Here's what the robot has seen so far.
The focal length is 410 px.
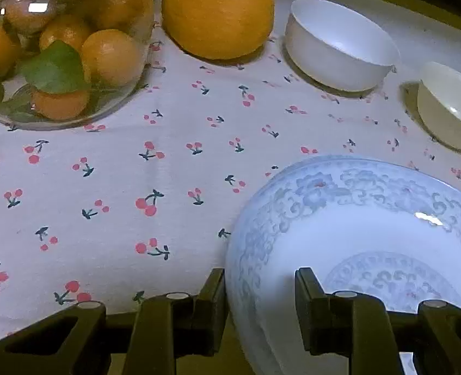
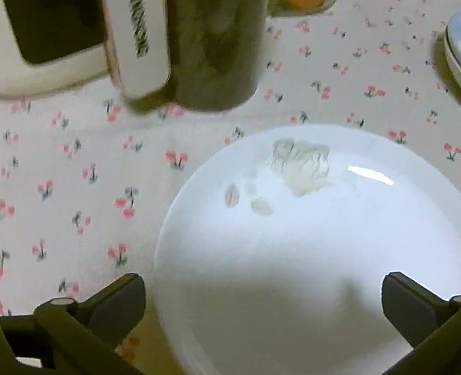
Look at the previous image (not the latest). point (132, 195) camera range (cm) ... 22.1
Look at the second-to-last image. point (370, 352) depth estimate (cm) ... 7.2
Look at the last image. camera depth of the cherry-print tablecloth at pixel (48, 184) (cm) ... 23.5
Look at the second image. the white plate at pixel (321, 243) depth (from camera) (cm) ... 20.8
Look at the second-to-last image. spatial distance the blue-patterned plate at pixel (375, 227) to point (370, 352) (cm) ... 14.3
